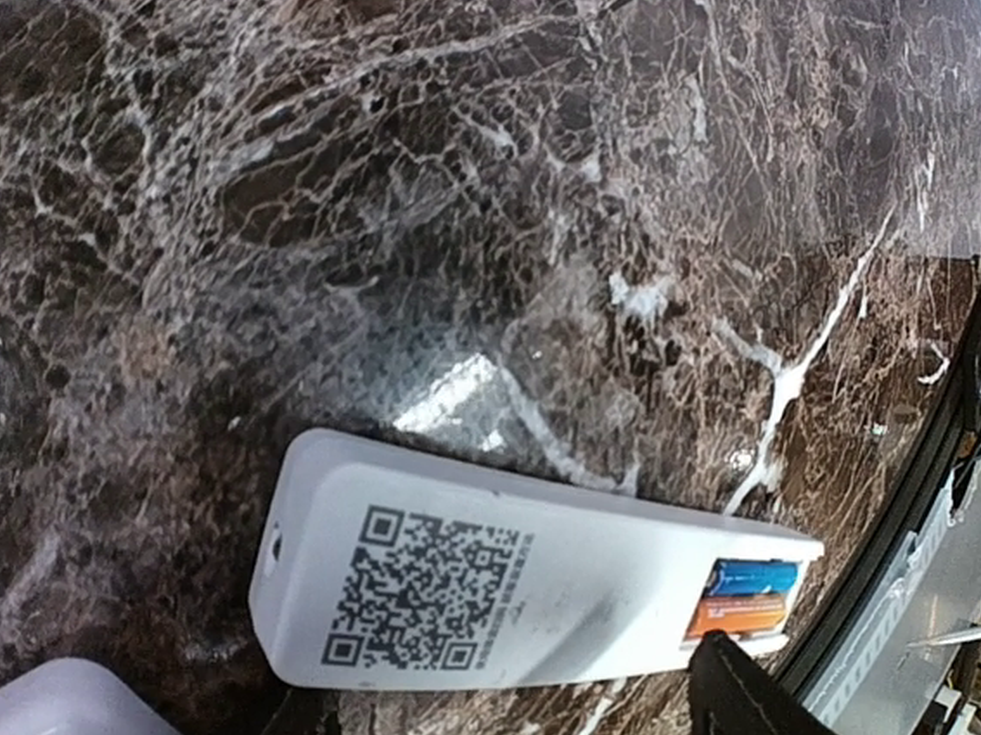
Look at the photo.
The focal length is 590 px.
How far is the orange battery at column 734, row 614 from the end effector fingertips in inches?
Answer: 2.5 inches
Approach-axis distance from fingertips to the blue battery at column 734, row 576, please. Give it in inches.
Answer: 1.1 inches
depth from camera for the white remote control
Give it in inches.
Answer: 3.1 inches
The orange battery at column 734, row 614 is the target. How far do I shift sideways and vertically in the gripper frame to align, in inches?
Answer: right by 2.1 inches, then down by 0.8 inches
